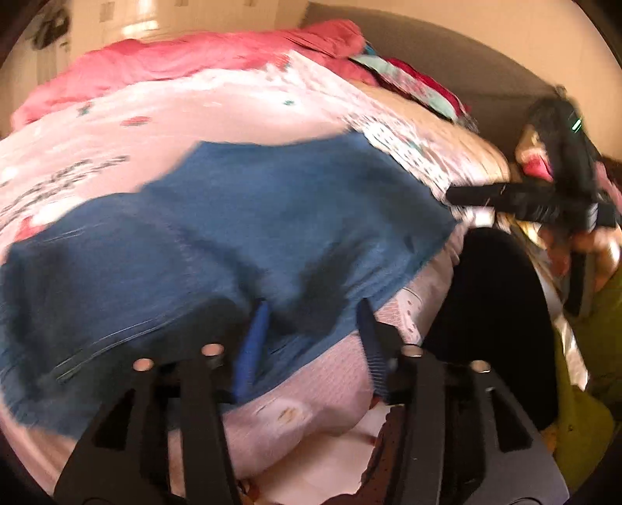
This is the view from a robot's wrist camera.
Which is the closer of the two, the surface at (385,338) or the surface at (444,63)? the surface at (385,338)
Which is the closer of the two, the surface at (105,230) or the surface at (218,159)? the surface at (105,230)
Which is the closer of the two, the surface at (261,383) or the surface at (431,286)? the surface at (261,383)
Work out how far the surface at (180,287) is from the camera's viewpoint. 125 millimetres
